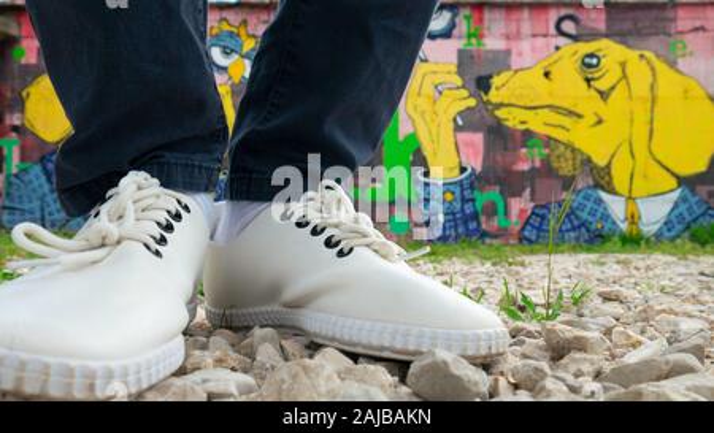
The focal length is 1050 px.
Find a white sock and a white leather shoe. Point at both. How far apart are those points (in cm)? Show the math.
White sock: pixel (235, 218), depth ≈ 97.9 cm
White leather shoe: pixel (340, 286), depth ≈ 89.0 cm
Offset across the image ≈ 11.5 cm
Depth offset = 97.9 - 89.0 = 8.9 cm
Straight-line distance = √(offset across the image² + depth offset²) = √(11.5² + 8.9²) = 14.5 cm
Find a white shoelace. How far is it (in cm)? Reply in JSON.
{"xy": [105, 226], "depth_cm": 84.6}
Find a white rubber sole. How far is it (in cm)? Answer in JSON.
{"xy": [368, 332], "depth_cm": 85.3}
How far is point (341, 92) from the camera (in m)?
0.951
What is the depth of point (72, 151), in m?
0.914
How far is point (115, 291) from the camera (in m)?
0.798
